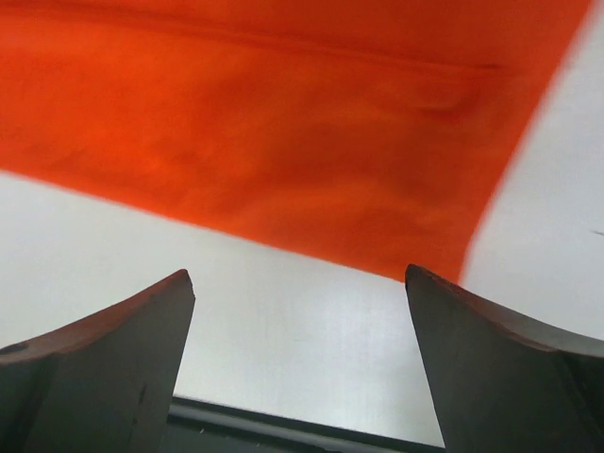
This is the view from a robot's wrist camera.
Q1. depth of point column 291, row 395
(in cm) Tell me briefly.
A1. It's about 28.0 cm away.

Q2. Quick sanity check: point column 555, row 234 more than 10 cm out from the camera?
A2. Yep.

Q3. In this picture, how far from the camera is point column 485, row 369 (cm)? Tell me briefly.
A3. 8.5 cm.

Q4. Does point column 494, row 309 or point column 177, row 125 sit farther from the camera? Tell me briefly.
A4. The more distant is point column 177, row 125.

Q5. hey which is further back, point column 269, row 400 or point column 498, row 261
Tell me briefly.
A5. Point column 269, row 400 lies farther out.

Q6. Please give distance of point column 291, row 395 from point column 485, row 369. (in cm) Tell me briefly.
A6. Close to 22.3 cm.

